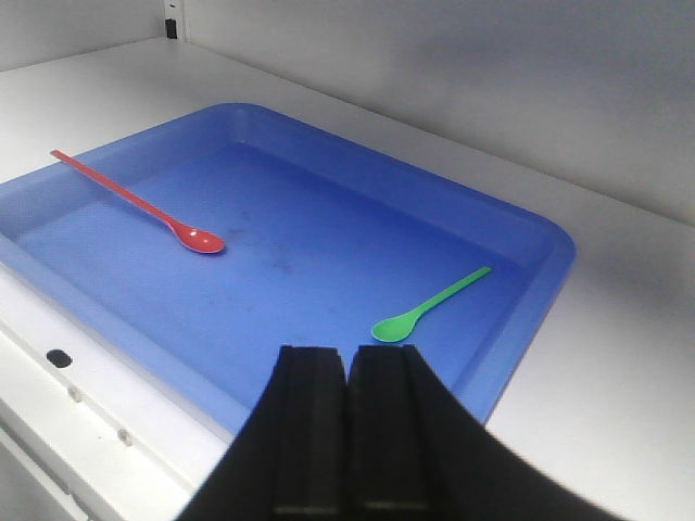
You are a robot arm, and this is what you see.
(1) Range to point (230, 38), in cm? Answer in JSON.
Solution: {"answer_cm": 66.0}
(2) Range to point (146, 427), in cm? Answer in JSON.
Solution: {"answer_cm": 24.6}
(3) Range to point (162, 424), in cm? Answer in JSON.
Solution: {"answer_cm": 24.7}
